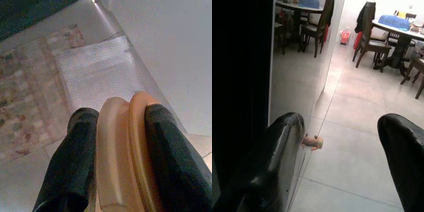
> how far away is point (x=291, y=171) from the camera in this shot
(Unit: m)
About 0.081 m
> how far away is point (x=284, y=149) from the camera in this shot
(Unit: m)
About 0.068 m
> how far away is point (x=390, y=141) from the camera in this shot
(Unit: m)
About 0.086 m
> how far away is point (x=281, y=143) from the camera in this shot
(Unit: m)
About 0.069 m
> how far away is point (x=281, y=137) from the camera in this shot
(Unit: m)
About 0.072 m
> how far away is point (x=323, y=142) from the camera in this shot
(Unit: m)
About 1.170 m
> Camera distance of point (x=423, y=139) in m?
About 0.067 m
